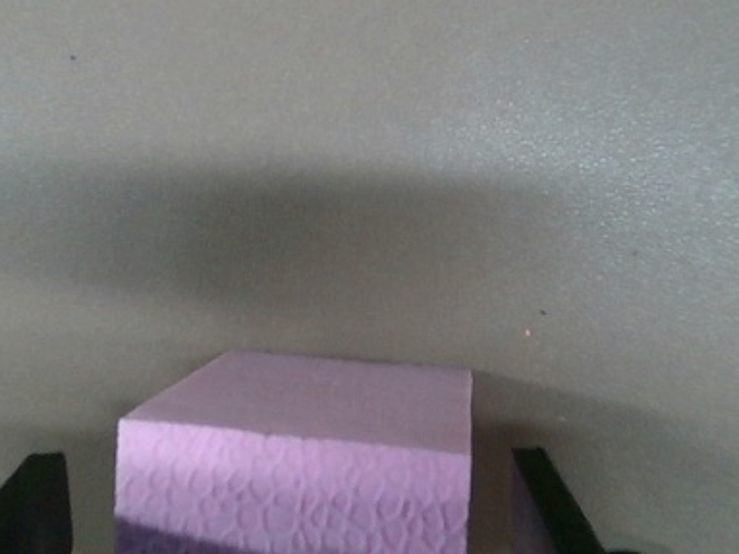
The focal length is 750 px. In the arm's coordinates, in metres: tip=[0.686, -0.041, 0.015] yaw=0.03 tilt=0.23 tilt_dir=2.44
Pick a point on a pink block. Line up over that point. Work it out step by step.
Pink block: at (294, 485)
Going straight down, the gripper lands at: (290, 460)
Offset right in the image: about 0.010 m
Offset up in the image: about 0.009 m (as if seen from straight overhead; perspective puts the point's pixel below the landing spot)
Image right, in the arm's axes = (cos(yaw), sin(yaw)) = (cos(0.03), sin(0.03)) = (1.000, 0.030)
Image up, in the arm's axes = (-sin(yaw), cos(yaw)) = (-0.030, 1.000)
Move = offset right * image right + offset up * image up = 0.010 * (1.000, 0.030) + 0.009 * (-0.030, 1.000) = (0.010, 0.009) m
Target = tip + move = (0.686, -0.041) + (0.010, 0.009) = (0.696, -0.032) m
Distance to move = sqrt(0.010^2 + 0.009^2) = 0.013 m
Lined up before the move (within 0.02 m)? 0.013 < 0.02, so yes
